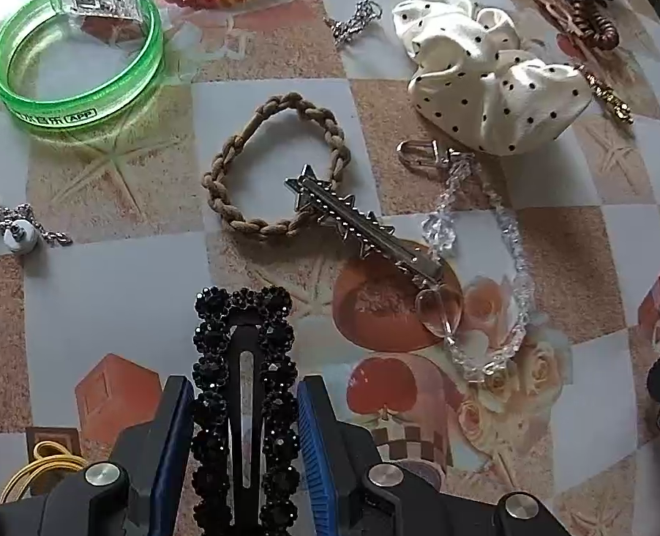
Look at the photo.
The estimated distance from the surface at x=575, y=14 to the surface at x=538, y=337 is 23.0 cm.
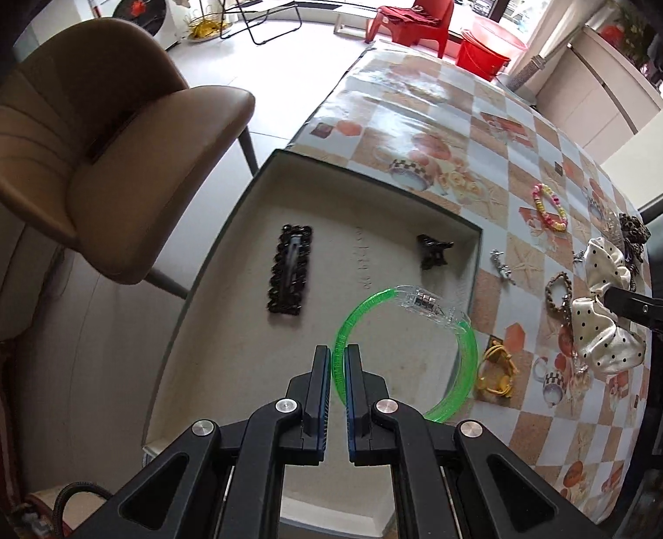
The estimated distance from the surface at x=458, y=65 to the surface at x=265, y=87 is 117.5 cm.
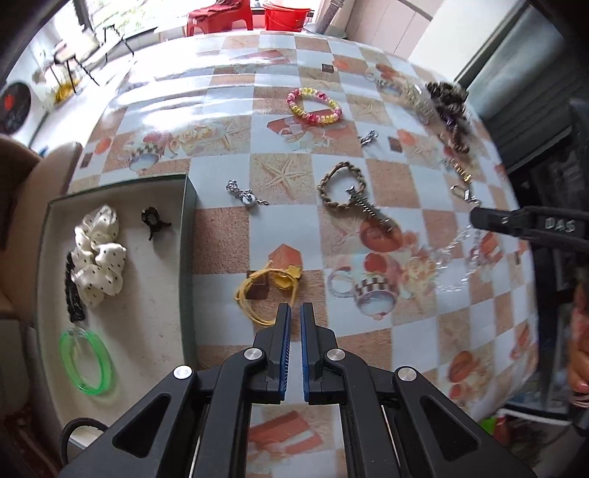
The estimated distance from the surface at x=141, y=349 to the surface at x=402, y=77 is 57.6 cm.
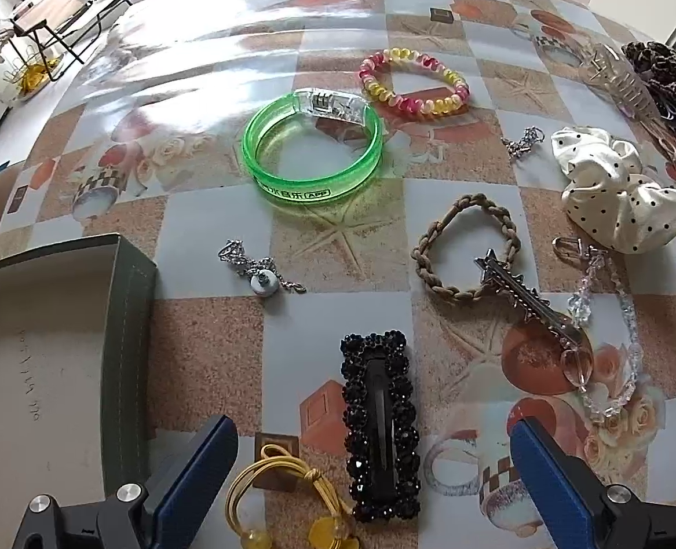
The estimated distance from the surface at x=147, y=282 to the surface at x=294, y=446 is 10.5 cm.
